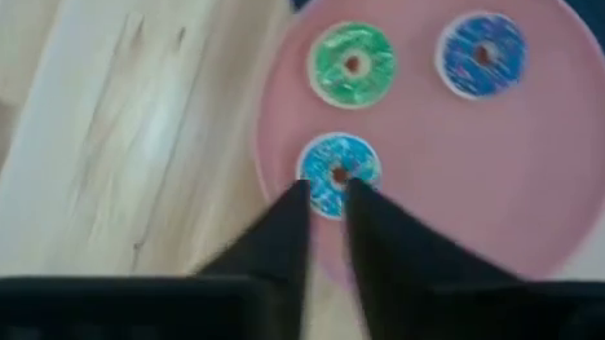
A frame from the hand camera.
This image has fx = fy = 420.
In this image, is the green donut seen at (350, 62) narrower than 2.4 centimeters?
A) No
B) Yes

A

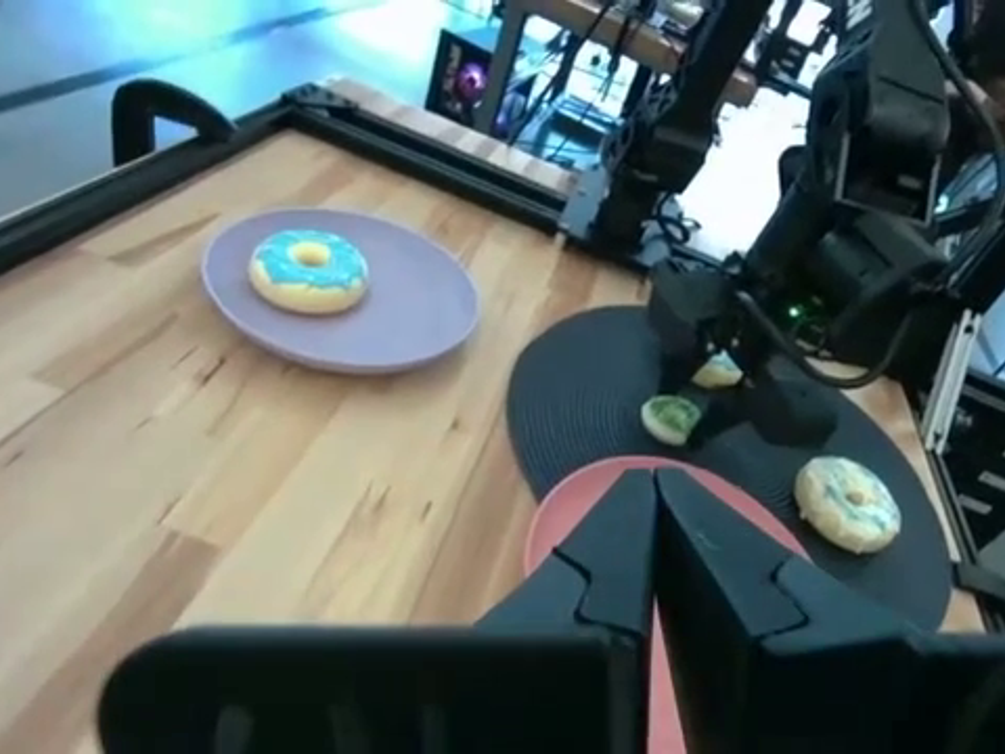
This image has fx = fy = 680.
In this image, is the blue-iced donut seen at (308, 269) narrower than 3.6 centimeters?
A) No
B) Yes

A

